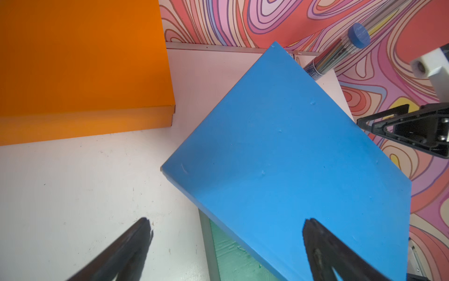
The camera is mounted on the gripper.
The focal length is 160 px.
- wrist cam up-down from the gripper axis to the orange box at (80, 61) (m; count up as positive): 0.078
- the orange box at (80, 61) lateral side relative to the gripper: left
- the orange box at (80, 61) along-axis distance ahead of gripper (m): 0.211
